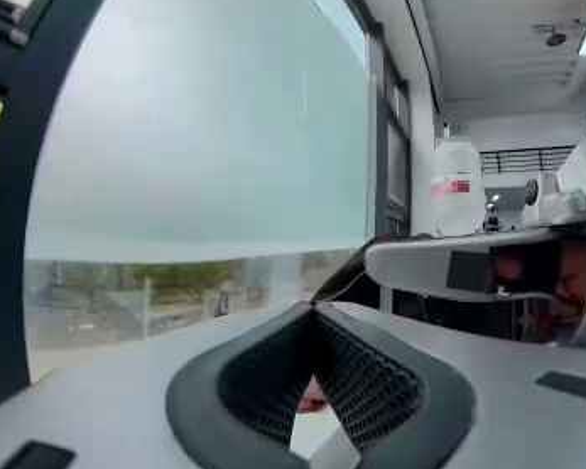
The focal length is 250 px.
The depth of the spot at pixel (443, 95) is 118.6in.
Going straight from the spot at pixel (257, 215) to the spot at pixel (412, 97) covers 106.7in.
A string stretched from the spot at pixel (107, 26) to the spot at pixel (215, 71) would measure 12.7in.
